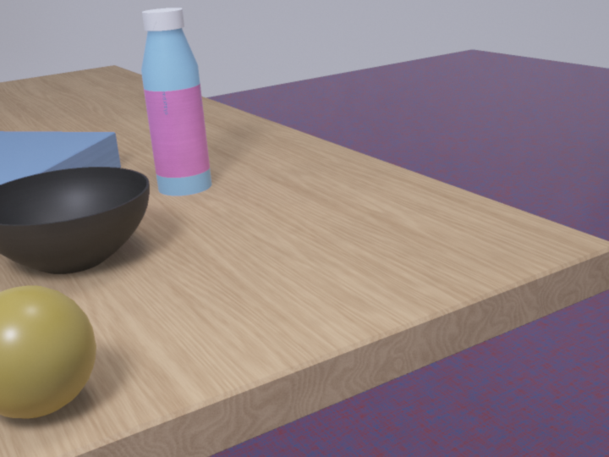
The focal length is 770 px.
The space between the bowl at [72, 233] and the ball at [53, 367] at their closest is 8.6 cm.
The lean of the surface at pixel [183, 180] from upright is 1 degree.
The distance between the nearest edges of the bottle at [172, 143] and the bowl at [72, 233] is 7.1 cm.
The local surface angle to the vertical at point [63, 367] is 2 degrees.
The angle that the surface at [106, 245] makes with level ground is 51 degrees.
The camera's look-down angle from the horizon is 22 degrees.
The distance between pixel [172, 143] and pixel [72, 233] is 16.9 cm.
